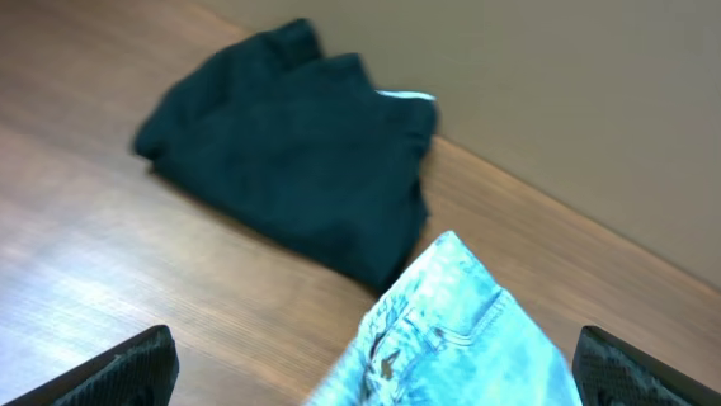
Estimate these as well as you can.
(1) quick q: the point at [118, 319] under 140 millimeters from the cam?
Solution: no
(2) How far does the point at [428, 193] lie from the point of view of this shot? [millimeters]
Solution: 517
(3) From where this photo was taken, how far away is the point at [518, 319]? [millimeters]
Solution: 445
(4) Which of these two is further from the camera: the point at [264, 392], the point at [246, 15]?
Solution: point at [246, 15]
(5) does the point at [477, 396] exceed 200 millimeters in distance from the camera
Solution: yes
